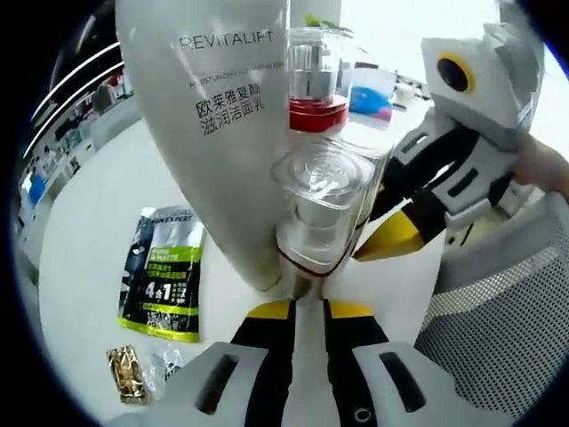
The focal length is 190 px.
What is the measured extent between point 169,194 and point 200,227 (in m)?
0.10

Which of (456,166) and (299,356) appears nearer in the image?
(456,166)

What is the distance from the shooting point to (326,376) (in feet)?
0.34

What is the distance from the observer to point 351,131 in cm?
7.7

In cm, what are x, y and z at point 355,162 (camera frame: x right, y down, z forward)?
(1.8, -1.9, 6.0)

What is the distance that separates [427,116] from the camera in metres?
0.11

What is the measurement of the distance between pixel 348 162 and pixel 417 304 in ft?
0.50

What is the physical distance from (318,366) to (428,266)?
144 millimetres

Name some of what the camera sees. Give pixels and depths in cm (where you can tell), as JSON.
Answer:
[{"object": "green-and-black sachet", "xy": [164, 272], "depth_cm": 14.5}, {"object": "tall white tube", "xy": [213, 133], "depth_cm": 3.9}, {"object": "gold packet", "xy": [129, 374]}, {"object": "clear cap", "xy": [320, 209]}, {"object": "red collar", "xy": [317, 105], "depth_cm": 7.1}]

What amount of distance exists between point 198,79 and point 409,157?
134 millimetres

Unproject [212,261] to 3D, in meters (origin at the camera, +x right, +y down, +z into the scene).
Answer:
(-0.085, 0.041, 0.160)

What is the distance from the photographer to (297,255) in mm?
69

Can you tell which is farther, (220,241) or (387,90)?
(387,90)

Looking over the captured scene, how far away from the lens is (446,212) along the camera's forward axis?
0.08m

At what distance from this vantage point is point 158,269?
146 millimetres

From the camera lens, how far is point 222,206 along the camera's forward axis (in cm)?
5.6

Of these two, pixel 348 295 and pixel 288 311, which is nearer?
pixel 288 311

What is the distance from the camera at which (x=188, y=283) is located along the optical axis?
142 mm
